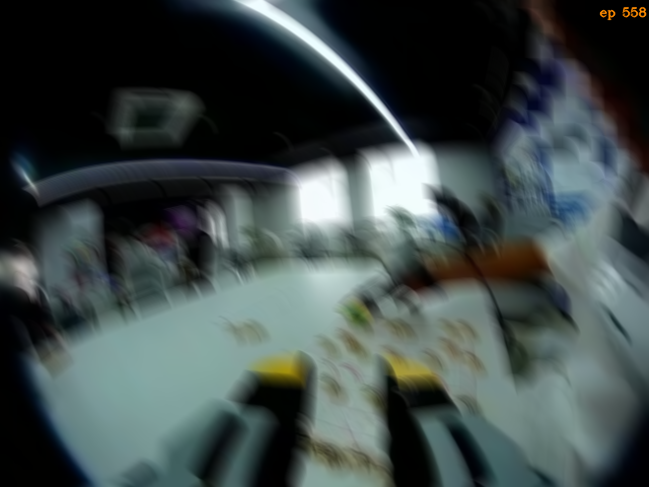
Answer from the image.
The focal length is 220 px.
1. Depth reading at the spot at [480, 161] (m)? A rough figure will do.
3.5
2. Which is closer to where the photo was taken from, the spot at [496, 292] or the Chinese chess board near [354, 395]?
Chinese chess board near [354, 395]
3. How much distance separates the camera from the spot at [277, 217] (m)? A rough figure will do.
6.2
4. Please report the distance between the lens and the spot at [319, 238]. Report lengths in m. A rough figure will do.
4.6
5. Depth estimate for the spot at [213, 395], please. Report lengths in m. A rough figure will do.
0.2
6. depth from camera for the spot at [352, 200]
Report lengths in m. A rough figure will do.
5.0
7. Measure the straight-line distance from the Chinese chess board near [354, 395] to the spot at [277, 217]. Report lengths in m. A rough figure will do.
6.5
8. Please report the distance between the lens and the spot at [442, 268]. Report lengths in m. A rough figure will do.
0.4
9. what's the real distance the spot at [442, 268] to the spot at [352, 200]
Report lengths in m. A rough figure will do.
4.9
